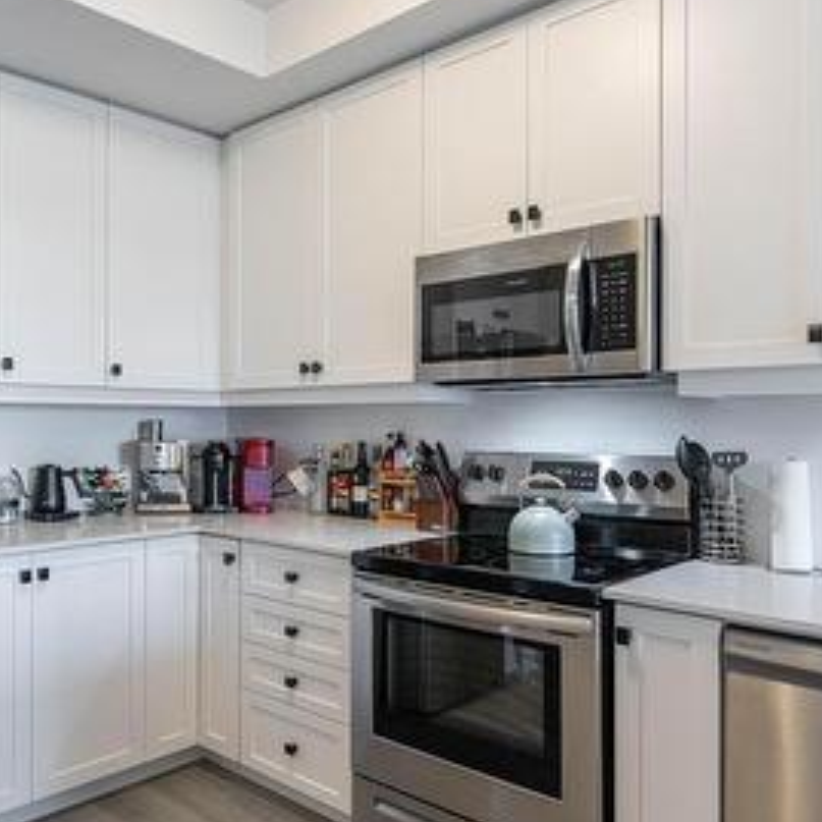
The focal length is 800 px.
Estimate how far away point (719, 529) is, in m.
2.107
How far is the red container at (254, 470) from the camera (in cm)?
326.2
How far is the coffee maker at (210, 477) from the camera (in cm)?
323.4
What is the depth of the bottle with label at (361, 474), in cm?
299.8
